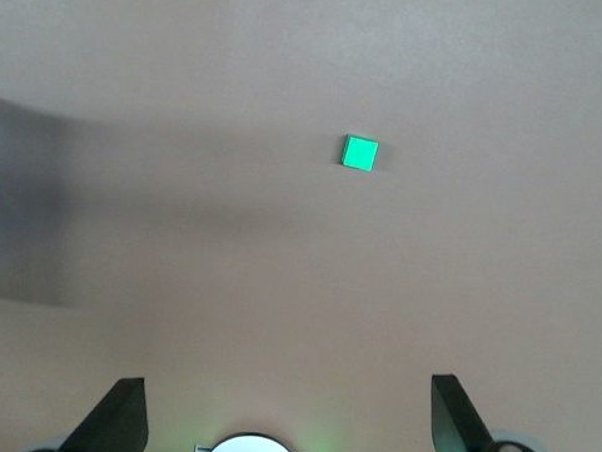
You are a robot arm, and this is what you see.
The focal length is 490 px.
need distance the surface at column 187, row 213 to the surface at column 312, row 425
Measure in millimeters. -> 381 mm.
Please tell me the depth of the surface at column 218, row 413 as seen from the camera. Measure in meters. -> 0.755 m.
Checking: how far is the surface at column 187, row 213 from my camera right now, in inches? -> 25.8 in.
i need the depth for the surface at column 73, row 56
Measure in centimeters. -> 59.6 cm.
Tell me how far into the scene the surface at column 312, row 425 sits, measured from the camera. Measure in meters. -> 0.759 m.
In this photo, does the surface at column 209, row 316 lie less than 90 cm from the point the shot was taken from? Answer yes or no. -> Yes.
